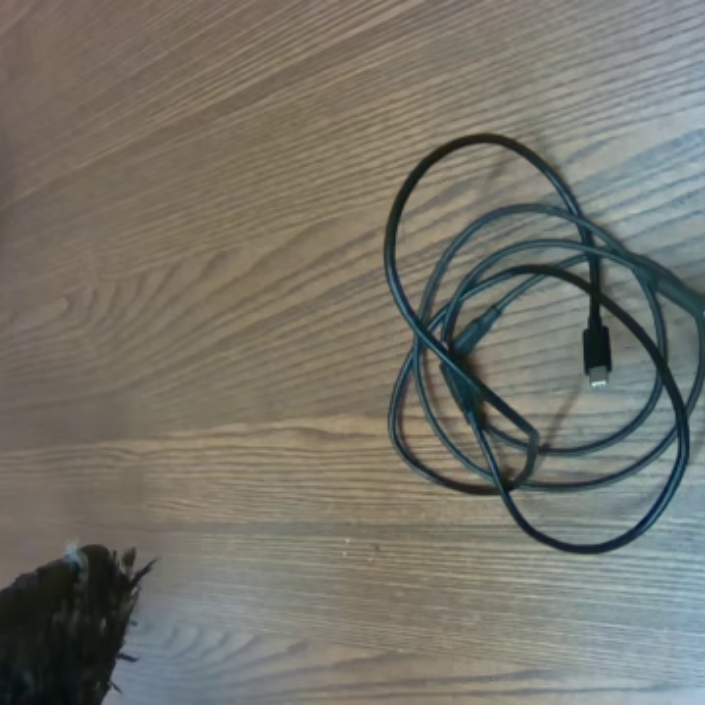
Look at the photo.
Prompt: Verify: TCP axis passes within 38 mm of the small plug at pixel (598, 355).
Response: No

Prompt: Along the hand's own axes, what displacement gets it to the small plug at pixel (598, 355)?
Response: Right by 71 mm, down by 58 mm and forward by 204 mm

